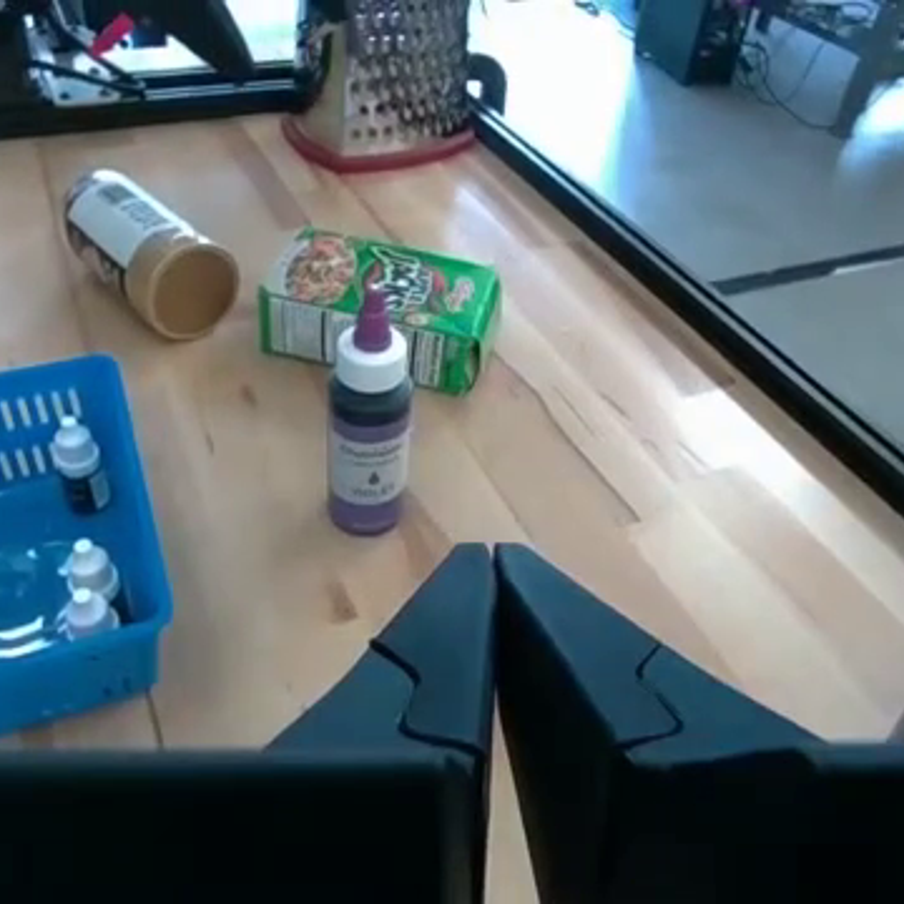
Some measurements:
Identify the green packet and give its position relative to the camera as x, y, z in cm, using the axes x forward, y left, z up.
(45.4, -0.7, 8.6)
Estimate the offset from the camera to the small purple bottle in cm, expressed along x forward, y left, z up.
(31.8, 2.3, 2.2)
